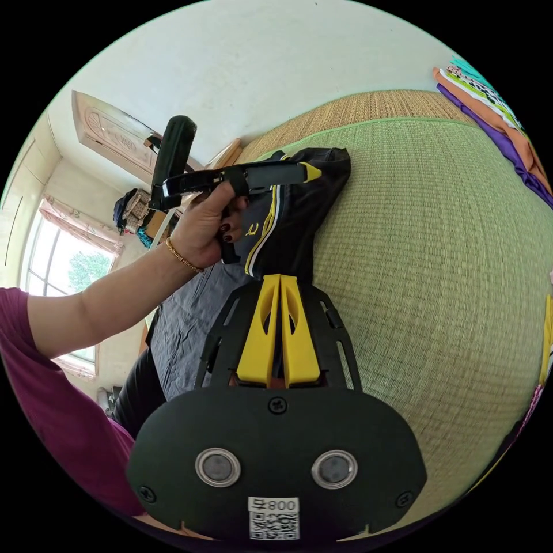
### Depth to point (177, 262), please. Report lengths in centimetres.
That's 17.4 cm.

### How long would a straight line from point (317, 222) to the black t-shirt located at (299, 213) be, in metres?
Estimated: 0.022 m.

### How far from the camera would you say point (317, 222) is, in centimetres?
Depth: 17.4 cm.

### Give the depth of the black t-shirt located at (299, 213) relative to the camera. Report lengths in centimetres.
The camera is 17.3 cm from the black t-shirt located at (299, 213).

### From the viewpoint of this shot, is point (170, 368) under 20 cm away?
no

